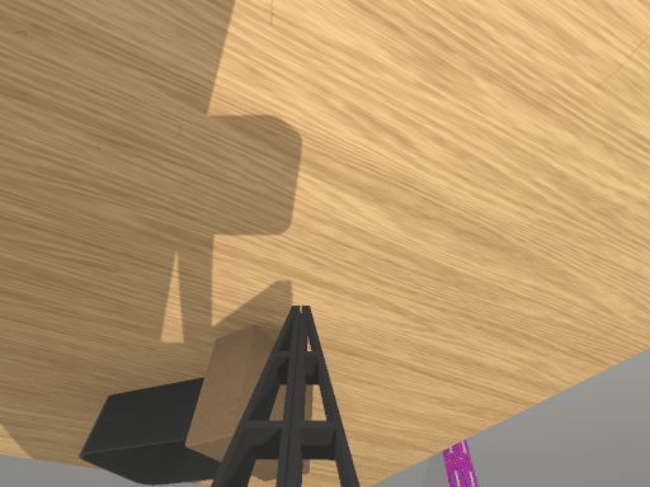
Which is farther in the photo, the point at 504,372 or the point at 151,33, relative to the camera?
the point at 504,372

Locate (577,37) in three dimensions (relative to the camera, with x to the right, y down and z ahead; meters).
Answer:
(0.074, -0.060, 0.103)

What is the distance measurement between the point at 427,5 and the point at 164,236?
132mm

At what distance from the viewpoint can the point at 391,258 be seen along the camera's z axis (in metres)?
0.16

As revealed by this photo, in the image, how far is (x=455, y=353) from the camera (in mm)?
215

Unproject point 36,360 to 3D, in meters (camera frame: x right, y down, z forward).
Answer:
(-0.189, 0.077, 0.231)

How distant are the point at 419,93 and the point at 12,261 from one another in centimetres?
19.8

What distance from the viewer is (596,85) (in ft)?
0.37

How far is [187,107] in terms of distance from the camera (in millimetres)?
119

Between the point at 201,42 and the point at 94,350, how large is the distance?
203 millimetres

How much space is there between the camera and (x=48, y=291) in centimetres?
18.4

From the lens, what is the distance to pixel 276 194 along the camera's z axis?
14.2 cm

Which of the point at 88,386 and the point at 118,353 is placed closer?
the point at 118,353

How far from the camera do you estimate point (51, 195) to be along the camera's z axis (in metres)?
0.14

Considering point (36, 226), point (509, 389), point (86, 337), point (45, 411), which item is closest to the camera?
point (36, 226)

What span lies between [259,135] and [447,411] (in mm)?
248

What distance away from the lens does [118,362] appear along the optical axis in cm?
23.0
